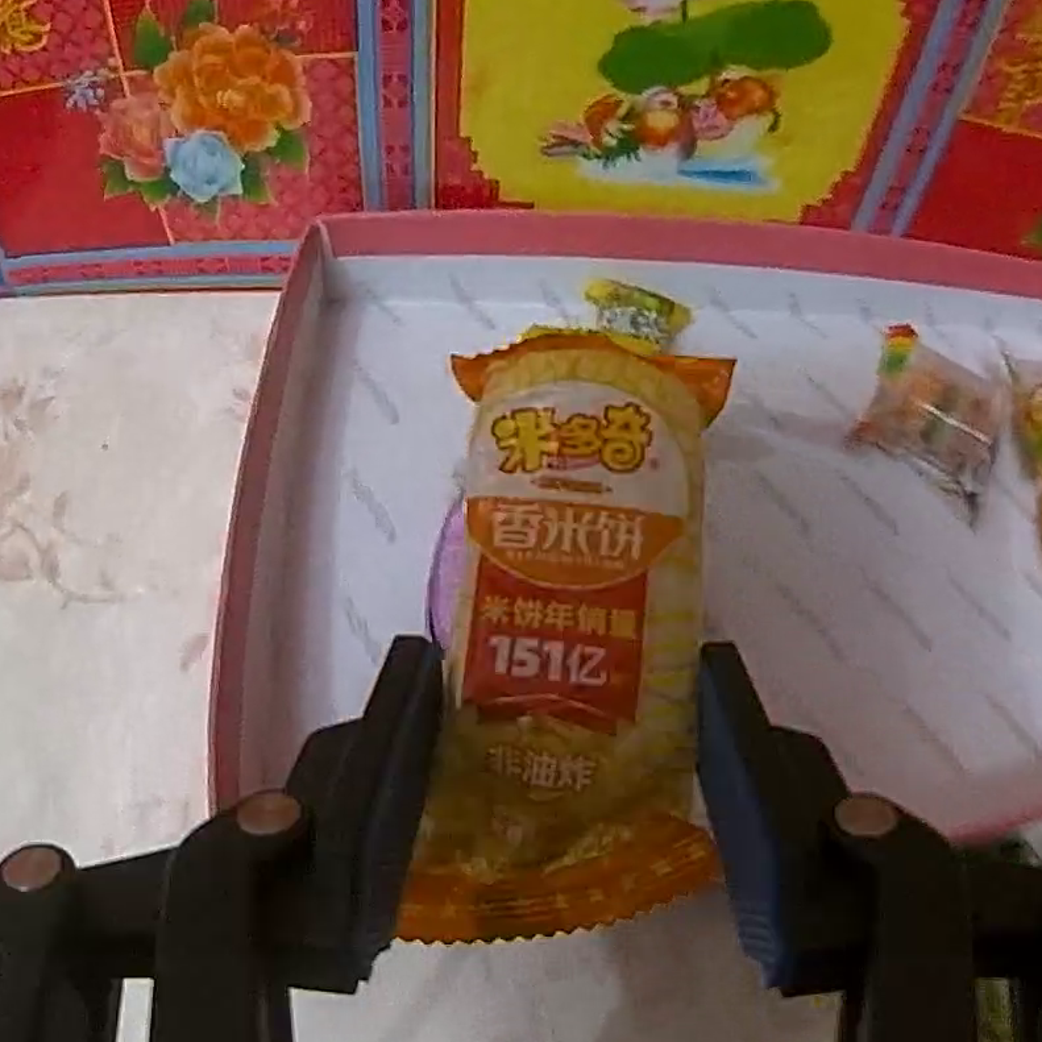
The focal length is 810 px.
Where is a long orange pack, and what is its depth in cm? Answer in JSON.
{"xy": [557, 822], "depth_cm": 10.5}
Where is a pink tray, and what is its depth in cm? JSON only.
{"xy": [959, 685], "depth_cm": 18.2}
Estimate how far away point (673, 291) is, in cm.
24.4
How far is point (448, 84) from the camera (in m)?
0.191
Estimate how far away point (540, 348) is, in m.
0.136
